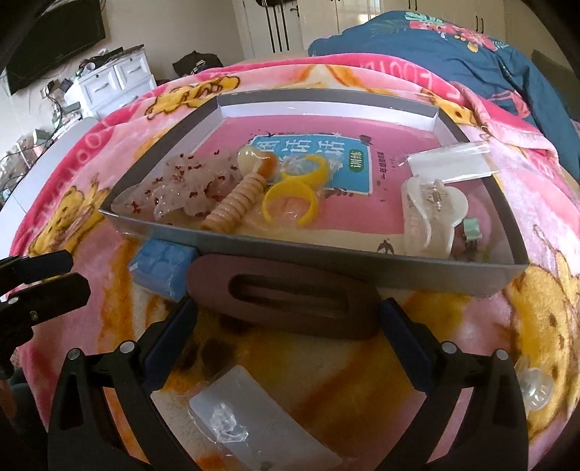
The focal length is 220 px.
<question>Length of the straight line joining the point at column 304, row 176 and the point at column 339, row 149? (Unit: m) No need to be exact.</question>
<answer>0.07 m</answer>
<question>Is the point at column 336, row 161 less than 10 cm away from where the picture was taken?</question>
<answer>no</answer>
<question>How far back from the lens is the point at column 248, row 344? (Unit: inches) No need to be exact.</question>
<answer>4 in</answer>
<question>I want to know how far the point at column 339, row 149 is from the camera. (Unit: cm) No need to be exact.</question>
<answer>19 cm</answer>
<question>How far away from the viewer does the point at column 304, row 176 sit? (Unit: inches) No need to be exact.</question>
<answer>6 in</answer>
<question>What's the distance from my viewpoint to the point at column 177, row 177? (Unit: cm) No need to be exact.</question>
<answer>15 cm</answer>
